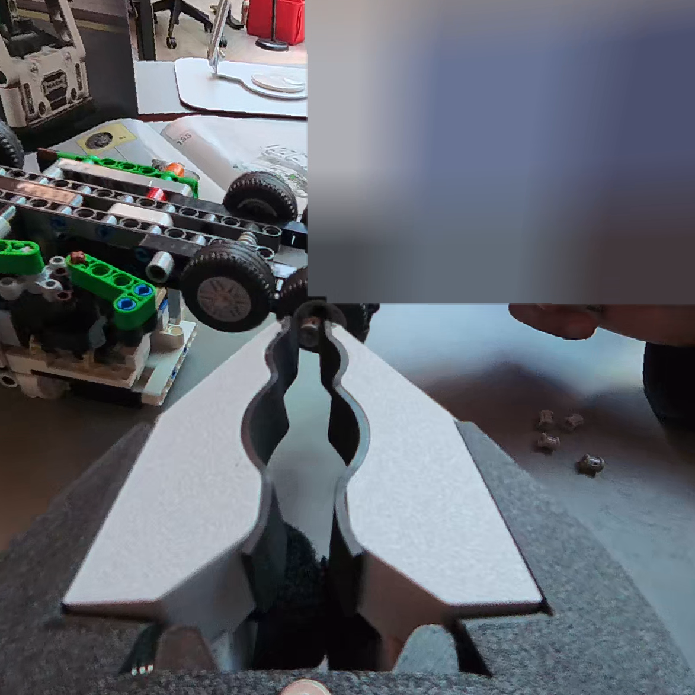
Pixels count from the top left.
Measured in 3D, the distance from the surface at [188, 278] to the clipboard stand at [236, 70] is 53.1 centimeters.
The distance between the lens and the surface at [366, 607] is 7.1 centimeters.
The clipboard stand at [236, 70] sits 57.8 centimeters from the camera.
The surface at [142, 90] sits 50.1 centimeters from the camera.
The 3D distance between the surface at [273, 246] and the surface at [10, 167] comes to 11.1 centimeters.
The surface at [613, 522] sits 22.1 centimeters from the camera.
Along the camera's viewing axis, the surface at [273, 246] is 17.6 centimeters out.
